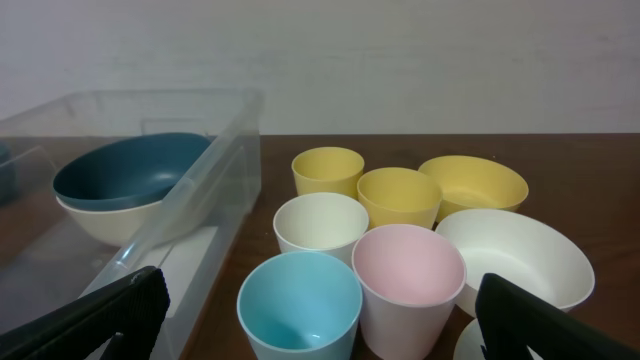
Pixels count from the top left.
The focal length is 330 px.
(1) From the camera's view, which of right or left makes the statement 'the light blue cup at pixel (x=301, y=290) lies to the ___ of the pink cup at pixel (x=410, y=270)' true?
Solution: Left
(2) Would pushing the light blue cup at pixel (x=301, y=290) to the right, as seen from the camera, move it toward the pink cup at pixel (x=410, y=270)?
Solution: Yes
